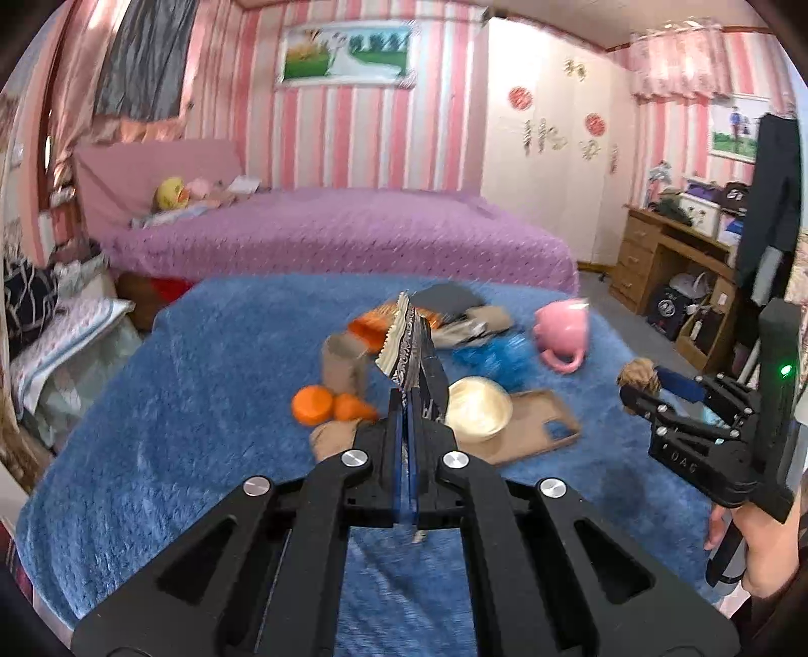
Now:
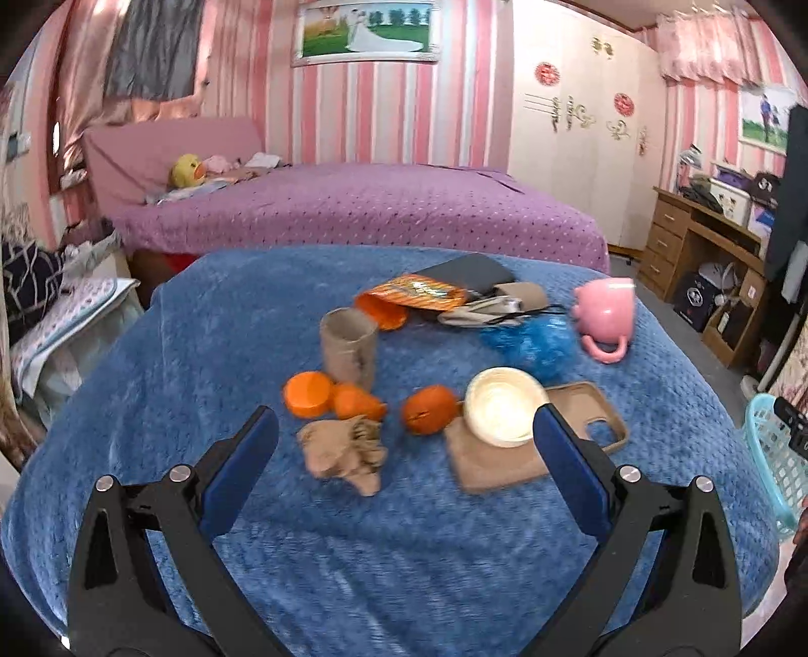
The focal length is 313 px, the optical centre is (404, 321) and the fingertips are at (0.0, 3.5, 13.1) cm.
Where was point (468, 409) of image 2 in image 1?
[446, 411]
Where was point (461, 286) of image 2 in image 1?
[436, 311]
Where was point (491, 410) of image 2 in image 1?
[464, 412]
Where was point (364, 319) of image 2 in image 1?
[357, 341]
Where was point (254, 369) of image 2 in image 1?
[263, 385]
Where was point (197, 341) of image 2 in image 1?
[209, 362]
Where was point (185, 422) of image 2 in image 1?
[206, 433]
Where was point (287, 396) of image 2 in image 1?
[295, 407]
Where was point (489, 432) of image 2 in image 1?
[463, 429]
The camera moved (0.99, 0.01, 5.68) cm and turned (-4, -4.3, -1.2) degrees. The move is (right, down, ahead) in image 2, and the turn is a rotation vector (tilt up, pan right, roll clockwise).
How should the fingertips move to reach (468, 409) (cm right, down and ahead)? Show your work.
Match in image 1: (446, 411)
Lens distortion: small
Without the rotation = (446, 411) rotated by (4, 4.3, 1.2) degrees = (468, 390)
Shift in y = 390 - 409 = -19 px
Pixels from centre = 390 - 321 = 69 px
Depth = (focal length × move down - pixels from centre × move ahead) / shift = (313 × 0.01 - 69 × 5.68) / (-19) = (3.13 - 391.92) / (-19) = -388.79 / (-19) = 20.5 cm
Right of the camera ≈ 4.4 cm
Down from the camera ≈ 6.0 cm
Offset = (right, down, depth) - fingertips = (4.4, 6.0, 20.5) - (0.0, 3.5, 13.1) = (4.4, 2.5, 7.4) cm
Between the fingers? no
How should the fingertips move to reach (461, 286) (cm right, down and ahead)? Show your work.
Match in image 1: (436, 311)
Lens distortion: small
Without the rotation = (436, 311) rotated by (4, 4.3, 1.2) degrees = (461, 290)
Shift in y = 290 - 286 = 4 px, too small to triangulate
Depth by eye ≈ 36.5 cm
Right of the camera ≈ 6.8 cm
Down from the camera ≈ -4.2 cm
Offset = (right, down, depth) - fingertips = (6.8, -4.2, 36.5) - (0.0, 3.5, 13.1) = (6.8, -7.7, 23.4) cm
Between the fingers? no
